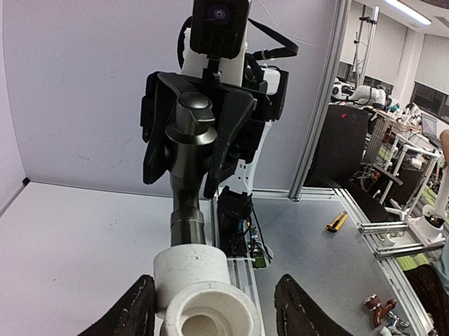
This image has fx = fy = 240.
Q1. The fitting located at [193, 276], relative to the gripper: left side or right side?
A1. left

